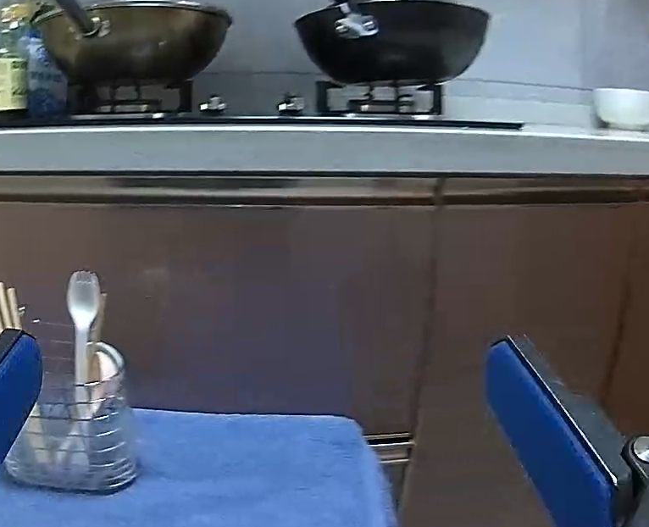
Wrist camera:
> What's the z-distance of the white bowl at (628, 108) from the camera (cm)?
98.3 cm
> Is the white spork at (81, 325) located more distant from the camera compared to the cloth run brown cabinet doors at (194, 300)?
no
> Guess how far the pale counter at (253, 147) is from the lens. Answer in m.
0.512 m
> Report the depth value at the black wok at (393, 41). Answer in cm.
67.9 cm
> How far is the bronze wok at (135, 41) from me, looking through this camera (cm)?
65.4 cm
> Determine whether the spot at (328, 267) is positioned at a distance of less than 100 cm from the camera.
yes
